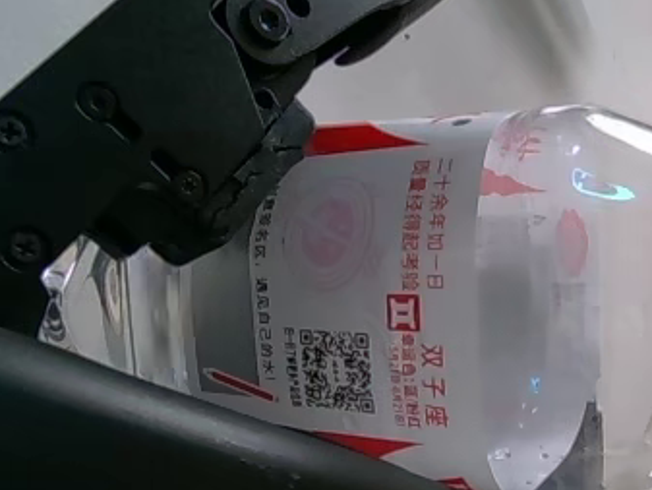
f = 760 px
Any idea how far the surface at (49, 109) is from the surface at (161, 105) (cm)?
1.1 centimetres
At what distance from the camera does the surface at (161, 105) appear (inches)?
3.2 inches
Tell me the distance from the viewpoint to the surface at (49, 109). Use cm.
7.7 centimetres
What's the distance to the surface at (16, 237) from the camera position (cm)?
7.4 centimetres
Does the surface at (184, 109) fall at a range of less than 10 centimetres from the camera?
yep
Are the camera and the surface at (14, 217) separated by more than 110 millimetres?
nope
